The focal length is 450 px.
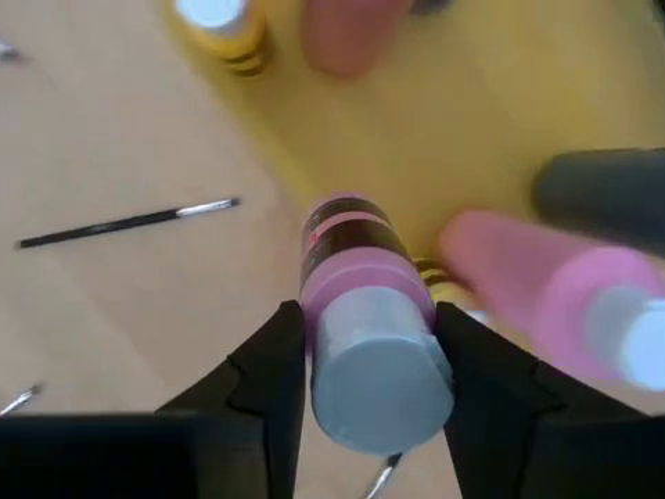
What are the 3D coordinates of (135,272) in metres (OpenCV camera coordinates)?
(-0.126, 0.015, 0.286)

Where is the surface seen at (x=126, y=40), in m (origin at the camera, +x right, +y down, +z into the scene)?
(-0.120, -0.122, 0.259)

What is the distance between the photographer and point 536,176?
0.927ft

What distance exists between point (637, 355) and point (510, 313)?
0.170 feet

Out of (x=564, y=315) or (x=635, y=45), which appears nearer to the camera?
(x=564, y=315)

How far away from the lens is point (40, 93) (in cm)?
26.3

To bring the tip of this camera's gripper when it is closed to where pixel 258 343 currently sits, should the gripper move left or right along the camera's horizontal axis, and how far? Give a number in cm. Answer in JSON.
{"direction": "left", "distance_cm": 2.3}

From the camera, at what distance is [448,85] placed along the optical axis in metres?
0.27

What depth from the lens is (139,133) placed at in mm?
270

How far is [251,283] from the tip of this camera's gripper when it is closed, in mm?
191

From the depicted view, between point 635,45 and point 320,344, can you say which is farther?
point 635,45

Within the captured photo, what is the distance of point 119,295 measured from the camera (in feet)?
0.95

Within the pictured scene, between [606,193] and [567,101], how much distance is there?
0.310 ft

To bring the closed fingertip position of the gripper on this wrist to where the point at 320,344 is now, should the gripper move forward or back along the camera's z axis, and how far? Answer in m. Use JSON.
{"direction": "back", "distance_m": 0.018}

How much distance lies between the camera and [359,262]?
0.10 metres

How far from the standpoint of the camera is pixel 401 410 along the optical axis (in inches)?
3.37

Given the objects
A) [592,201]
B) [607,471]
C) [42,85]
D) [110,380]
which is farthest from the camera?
[110,380]

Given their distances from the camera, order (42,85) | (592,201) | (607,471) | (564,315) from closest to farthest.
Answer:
(607,471) < (564,315) < (592,201) < (42,85)

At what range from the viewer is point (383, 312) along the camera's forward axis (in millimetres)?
90

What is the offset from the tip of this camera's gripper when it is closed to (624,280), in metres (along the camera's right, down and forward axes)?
(0.092, -0.007, 0.047)

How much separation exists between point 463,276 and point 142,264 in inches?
7.73

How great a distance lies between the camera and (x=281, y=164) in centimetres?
27.6

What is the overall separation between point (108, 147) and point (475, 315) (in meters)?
0.23

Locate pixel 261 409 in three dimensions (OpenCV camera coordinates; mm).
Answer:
(-10, 21, 60)

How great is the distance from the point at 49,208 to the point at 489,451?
0.29 meters

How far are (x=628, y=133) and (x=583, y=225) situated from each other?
9.5 cm

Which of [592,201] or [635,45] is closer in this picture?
[592,201]
